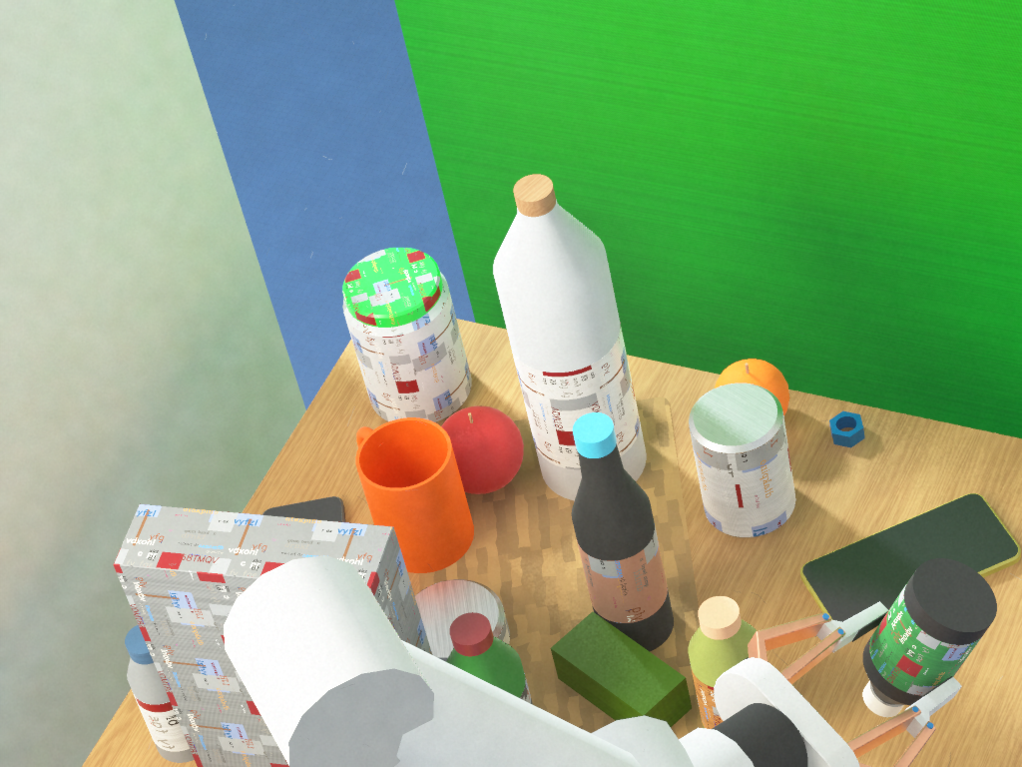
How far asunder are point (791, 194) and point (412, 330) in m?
0.359

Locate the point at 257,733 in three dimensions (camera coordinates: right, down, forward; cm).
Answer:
(-19.0, 26.2, 217.8)

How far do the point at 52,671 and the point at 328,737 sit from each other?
0.770 m

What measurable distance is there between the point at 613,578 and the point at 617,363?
18.9cm

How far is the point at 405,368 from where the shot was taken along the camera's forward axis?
2.404m

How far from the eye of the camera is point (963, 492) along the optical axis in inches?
91.09

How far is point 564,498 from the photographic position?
2.379m

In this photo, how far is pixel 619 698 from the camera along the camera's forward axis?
2183 mm

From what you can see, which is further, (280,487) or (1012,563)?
(280,487)

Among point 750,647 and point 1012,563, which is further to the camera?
point 1012,563

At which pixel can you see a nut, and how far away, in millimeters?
(843, 422), 2377 millimeters

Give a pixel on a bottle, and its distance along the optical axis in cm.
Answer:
(926, 634), 198.4 cm

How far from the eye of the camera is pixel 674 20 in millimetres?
2393

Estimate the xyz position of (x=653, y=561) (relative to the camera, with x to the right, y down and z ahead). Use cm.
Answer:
(10.7, 13.5, 219.7)

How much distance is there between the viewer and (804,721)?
1.930 metres

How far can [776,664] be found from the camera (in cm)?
222.8

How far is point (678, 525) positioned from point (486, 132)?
0.453 meters

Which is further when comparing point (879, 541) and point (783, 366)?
point (783, 366)

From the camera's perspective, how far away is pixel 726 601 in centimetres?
210.3
